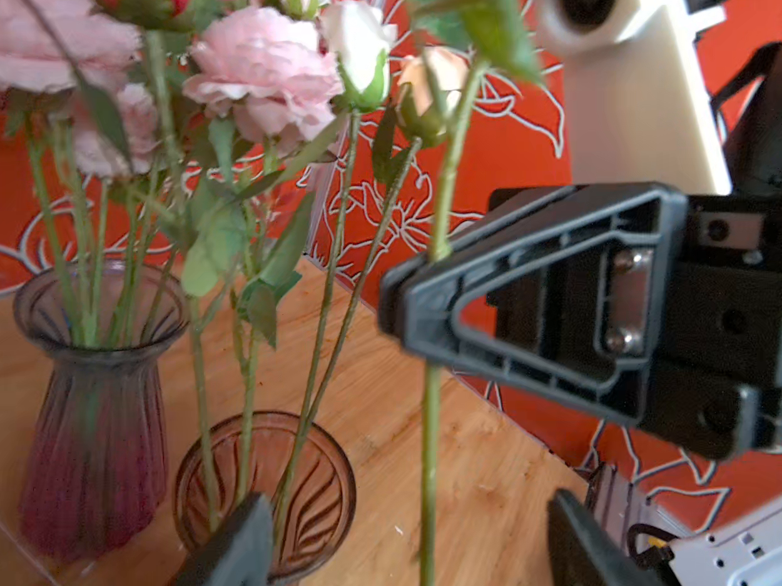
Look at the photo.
**Question:** Which answer, left or right, is the mistaken side of the gripper where the purple vase at 94,418 sits in the camera view?
**Answer:** right

**Question:** Along the camera's left-right direction, which way would the purple vase at 94,418 have to move to get closer to the brownish vase at 314,496: right or left?
**Answer:** right

